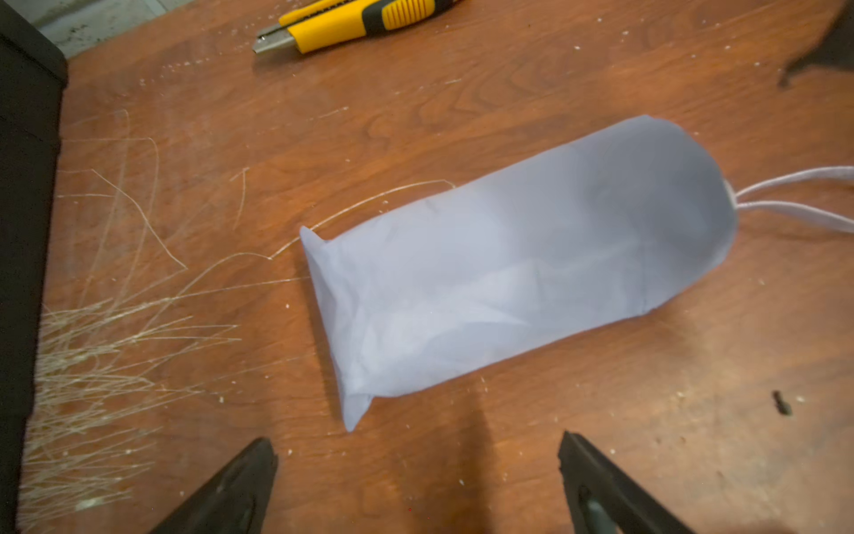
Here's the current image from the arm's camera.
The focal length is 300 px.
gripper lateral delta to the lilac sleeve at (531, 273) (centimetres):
5 right
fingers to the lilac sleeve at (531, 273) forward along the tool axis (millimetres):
51
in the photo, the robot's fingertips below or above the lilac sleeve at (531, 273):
below
